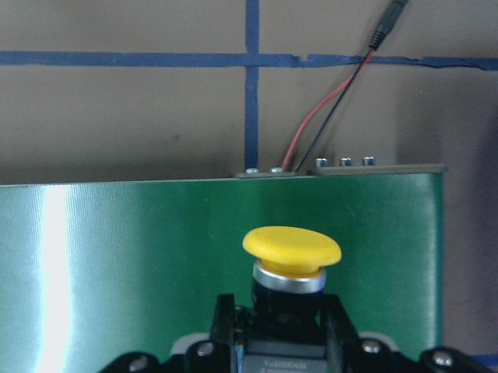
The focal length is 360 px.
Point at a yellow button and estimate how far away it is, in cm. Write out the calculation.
Pixel: (289, 252)
Edge pixels: (243, 244), (339, 260)
Size in pixels = √((339 − 243)² + (260 − 244)²) = 97 px
Actual size ≈ 4.2 cm
Depth = focal length × actual size / size in pixels = 360 × 4.2 / 97 = 15.6 cm
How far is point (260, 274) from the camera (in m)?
0.15
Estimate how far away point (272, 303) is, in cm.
14.7
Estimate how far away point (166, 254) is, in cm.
20.5
